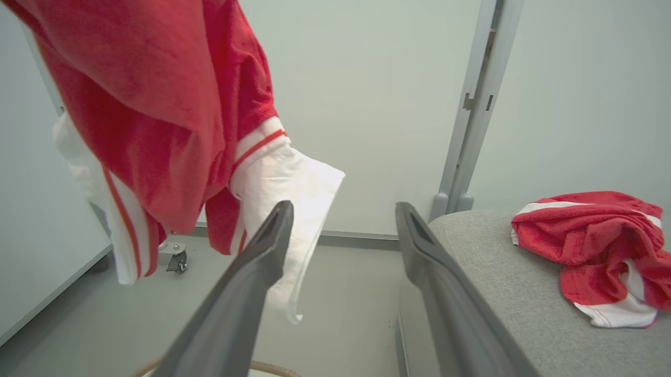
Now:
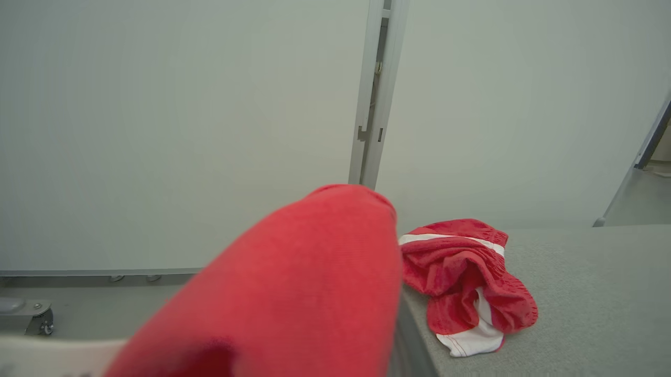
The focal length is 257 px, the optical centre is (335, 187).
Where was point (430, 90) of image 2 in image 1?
[556, 50]
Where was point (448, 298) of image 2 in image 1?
[589, 268]
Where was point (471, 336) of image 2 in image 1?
[615, 309]
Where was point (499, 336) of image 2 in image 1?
[651, 312]
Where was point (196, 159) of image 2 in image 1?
[303, 129]
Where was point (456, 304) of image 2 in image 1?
[599, 275]
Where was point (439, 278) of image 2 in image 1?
[580, 246]
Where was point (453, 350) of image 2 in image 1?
[596, 319]
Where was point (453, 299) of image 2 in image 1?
[594, 269]
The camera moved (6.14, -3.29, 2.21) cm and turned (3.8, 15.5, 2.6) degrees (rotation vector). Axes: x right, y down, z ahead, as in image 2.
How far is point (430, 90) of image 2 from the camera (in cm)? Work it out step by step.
In image 1: (556, 50)
Lens distortion: too large to triangulate
Depth ≈ 60.2 cm
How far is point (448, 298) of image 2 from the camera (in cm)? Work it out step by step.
In image 1: (589, 268)
Lens distortion: too large to triangulate
Depth ≈ 28.7 cm
